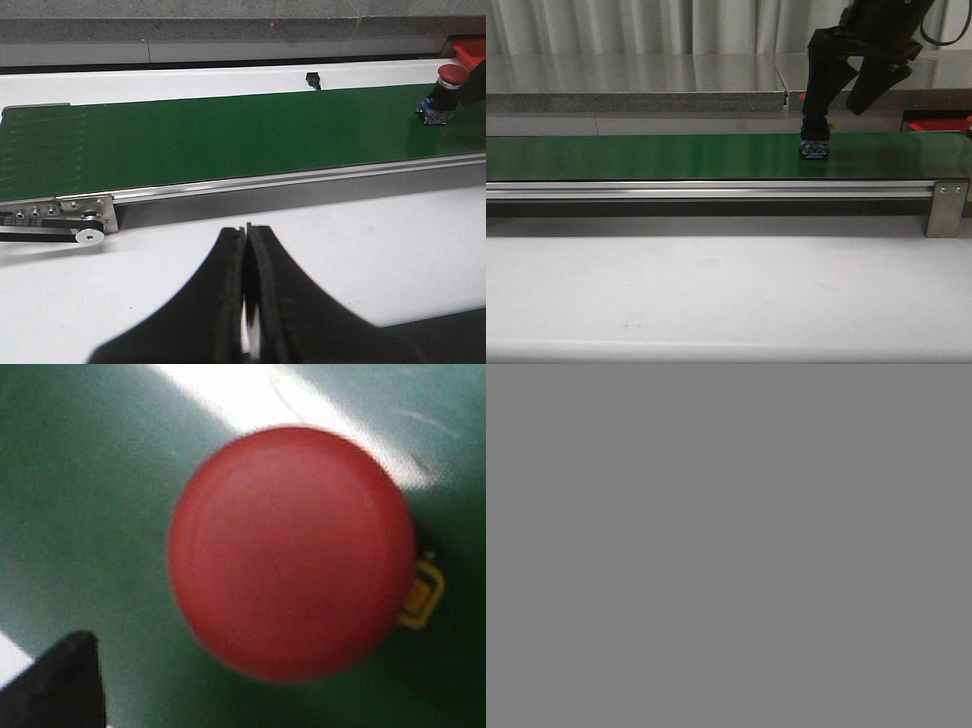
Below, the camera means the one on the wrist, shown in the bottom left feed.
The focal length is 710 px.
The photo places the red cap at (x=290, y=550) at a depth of 4.4 inches.
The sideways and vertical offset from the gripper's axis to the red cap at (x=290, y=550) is 0.3 inches to the left and 0.9 inches up.
